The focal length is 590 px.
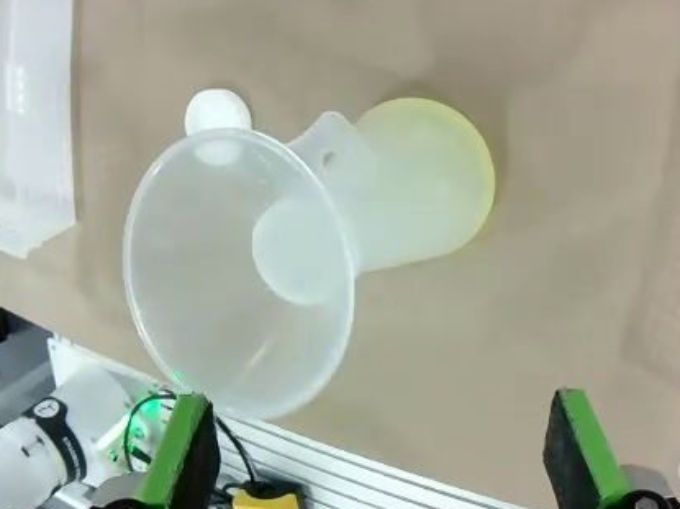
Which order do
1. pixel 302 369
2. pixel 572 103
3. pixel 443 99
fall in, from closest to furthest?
pixel 302 369, pixel 572 103, pixel 443 99

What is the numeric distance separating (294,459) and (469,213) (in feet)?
1.60

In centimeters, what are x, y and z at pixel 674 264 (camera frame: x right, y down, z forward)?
(21.1, 0.7, 33.6)

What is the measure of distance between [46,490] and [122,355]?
0.882 ft

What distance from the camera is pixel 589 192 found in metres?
0.35

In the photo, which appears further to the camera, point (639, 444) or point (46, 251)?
point (46, 251)

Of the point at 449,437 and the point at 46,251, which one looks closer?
the point at 449,437

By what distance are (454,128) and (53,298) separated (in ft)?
1.59

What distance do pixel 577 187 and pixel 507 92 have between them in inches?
2.90

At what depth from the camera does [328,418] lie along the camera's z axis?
0.49 meters

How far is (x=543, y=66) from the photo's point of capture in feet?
1.10

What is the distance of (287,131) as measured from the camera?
0.42 m

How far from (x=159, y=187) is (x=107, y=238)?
1.176ft

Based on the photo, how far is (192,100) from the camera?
0.45 meters

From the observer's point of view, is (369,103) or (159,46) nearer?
(369,103)

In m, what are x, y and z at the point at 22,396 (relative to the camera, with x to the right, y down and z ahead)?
(-1.355, 0.605, 2.241)

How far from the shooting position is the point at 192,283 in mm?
236

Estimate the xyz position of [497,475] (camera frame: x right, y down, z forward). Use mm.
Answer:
(124, 176, 439)

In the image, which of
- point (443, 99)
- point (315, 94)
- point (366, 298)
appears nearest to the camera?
point (443, 99)

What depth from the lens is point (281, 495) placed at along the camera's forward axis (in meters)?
0.72

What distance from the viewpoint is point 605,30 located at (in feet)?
1.02

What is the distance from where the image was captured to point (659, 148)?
31.9 cm

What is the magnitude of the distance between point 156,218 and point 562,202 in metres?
0.25
